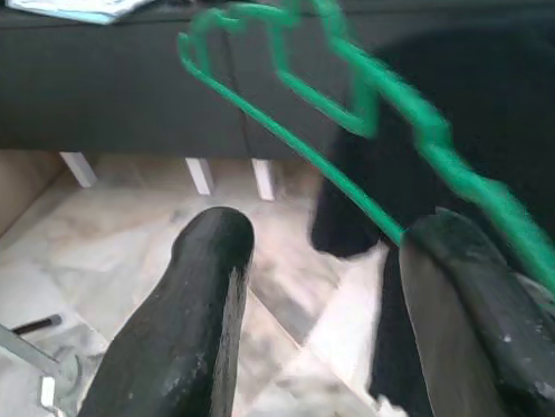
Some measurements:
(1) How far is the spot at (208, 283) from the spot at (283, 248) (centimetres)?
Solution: 103.4 centimetres or so.
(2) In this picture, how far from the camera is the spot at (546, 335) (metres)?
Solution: Around 0.062 metres.
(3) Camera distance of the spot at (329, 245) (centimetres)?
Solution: I'd estimate 39.2 centimetres.
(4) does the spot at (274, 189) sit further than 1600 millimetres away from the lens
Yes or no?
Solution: no
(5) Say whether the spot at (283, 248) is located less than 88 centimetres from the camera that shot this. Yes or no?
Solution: no
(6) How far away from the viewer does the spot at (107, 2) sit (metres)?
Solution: Close to 0.827 metres.
